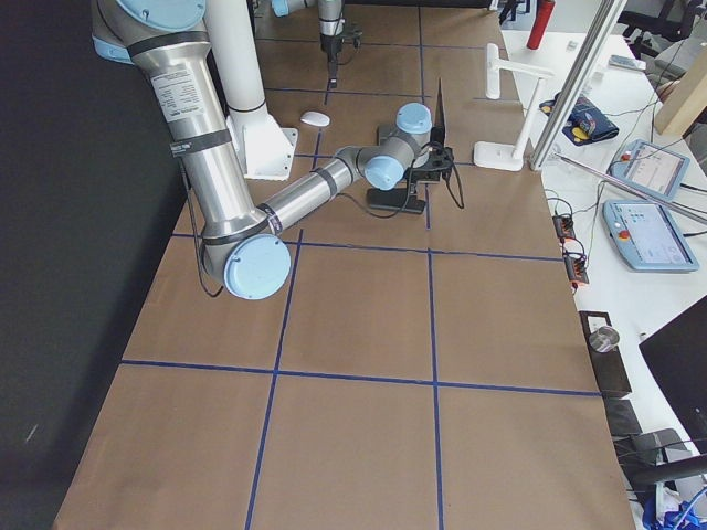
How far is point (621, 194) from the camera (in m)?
1.510
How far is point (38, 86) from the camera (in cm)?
78.9
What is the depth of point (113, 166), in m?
1.071
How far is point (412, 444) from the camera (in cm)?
93.0
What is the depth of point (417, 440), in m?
0.934
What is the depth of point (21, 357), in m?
0.829
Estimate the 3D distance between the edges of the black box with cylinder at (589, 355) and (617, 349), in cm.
9.4
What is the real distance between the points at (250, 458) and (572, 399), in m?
0.771
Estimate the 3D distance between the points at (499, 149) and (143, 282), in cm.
129.3
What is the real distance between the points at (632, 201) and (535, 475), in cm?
108.2
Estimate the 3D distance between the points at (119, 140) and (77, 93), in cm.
19.9
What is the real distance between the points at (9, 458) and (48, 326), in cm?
26.5
